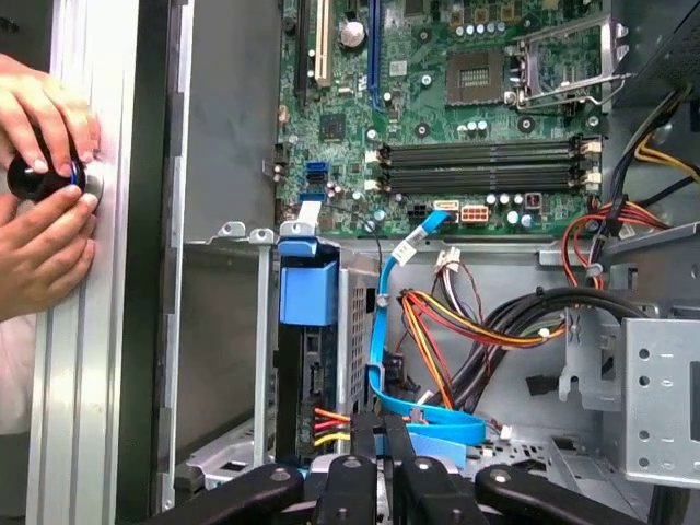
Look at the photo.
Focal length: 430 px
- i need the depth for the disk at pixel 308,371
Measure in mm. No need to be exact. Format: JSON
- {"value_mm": 209}
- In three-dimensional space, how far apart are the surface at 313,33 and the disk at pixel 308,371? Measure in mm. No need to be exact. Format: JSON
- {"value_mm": 290}
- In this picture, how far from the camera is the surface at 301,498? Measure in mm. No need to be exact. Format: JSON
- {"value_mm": 103}
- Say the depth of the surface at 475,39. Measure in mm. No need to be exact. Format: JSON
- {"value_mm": 332}
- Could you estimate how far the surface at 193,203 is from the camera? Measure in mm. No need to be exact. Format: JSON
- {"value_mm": 269}
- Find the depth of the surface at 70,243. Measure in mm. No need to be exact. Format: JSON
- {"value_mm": 416}
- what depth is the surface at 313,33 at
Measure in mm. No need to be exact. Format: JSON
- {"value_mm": 361}
